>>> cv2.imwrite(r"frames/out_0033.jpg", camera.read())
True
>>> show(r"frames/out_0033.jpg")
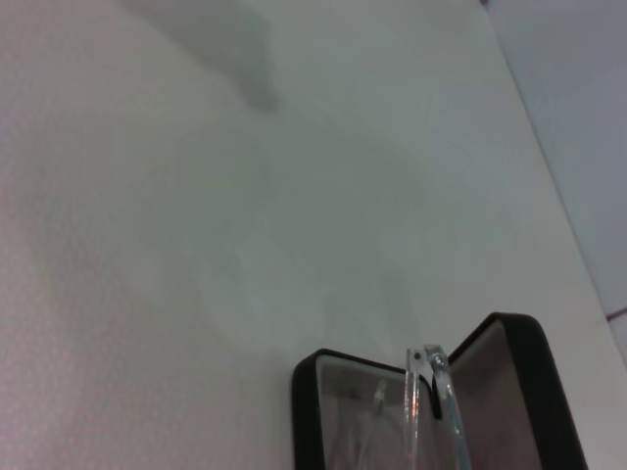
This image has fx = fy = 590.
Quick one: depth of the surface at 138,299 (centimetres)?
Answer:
22.0
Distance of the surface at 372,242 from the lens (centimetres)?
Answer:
32.6
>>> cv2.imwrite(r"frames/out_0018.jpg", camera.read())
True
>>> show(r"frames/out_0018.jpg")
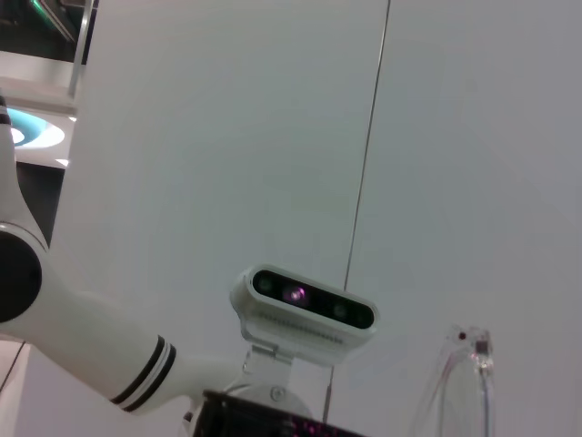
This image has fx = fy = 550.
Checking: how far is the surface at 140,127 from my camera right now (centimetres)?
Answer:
77.1
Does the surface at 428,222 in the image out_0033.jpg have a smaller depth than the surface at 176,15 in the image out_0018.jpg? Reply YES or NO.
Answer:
YES
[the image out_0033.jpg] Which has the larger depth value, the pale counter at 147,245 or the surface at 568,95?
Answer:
surface at 568,95
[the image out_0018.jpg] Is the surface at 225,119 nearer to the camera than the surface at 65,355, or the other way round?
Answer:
surface at 65,355
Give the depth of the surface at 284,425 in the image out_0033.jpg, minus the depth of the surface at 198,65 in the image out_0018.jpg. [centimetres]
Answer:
-54.0
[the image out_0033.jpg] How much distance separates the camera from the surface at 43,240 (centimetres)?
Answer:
20.7
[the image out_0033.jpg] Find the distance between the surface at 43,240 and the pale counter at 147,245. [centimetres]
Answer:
3.8
